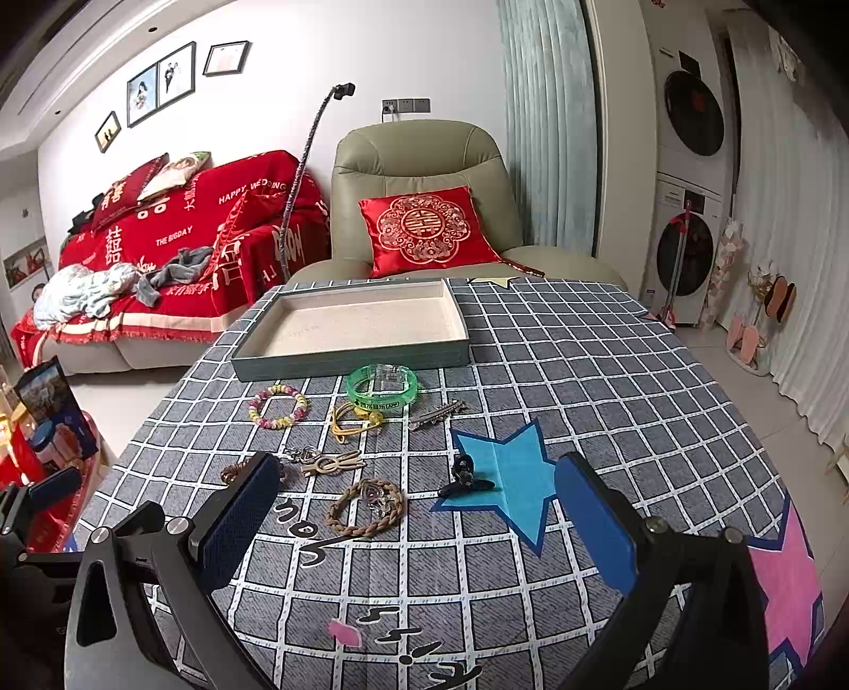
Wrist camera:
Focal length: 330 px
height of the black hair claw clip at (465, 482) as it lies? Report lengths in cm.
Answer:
It stands 2.0 centimeters high.
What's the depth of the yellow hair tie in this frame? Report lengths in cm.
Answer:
30.4 centimeters, roughly.
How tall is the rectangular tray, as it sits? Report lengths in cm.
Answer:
I'd say 3.6 centimeters.
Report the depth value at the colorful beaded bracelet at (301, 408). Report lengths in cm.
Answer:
Close to 32.6 centimeters.
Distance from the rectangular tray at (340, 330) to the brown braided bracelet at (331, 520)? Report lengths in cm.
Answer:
About 30.1 centimeters apart.
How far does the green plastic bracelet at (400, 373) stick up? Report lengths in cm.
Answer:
I'd say 2.2 centimeters.
